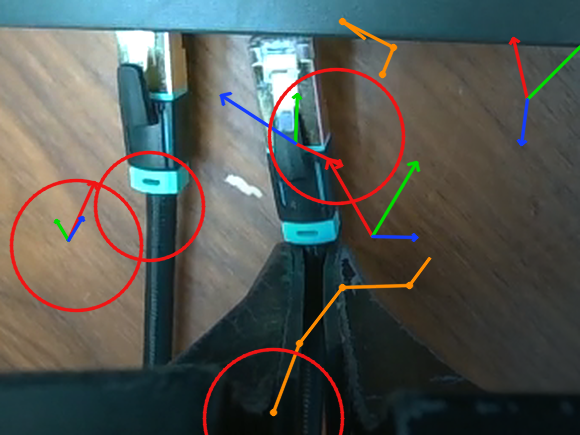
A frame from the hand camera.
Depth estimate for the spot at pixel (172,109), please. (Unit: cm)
13.5 cm
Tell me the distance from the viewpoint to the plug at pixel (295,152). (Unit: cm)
12.6 cm
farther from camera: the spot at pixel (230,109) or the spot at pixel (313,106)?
The spot at pixel (230,109)
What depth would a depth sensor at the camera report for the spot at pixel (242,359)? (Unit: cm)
8.3 cm
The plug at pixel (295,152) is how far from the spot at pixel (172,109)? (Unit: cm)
2.8 cm
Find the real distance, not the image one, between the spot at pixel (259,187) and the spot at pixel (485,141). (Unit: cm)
5.1 cm
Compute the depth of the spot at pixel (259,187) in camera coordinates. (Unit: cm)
15.1 cm
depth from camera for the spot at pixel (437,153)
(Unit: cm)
13.7 cm
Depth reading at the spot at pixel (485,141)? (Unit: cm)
13.3 cm
